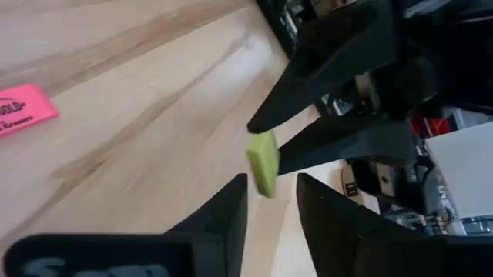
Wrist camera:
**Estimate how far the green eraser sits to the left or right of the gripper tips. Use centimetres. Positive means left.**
0.5

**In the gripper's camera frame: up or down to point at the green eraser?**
up

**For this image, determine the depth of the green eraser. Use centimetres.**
10.1

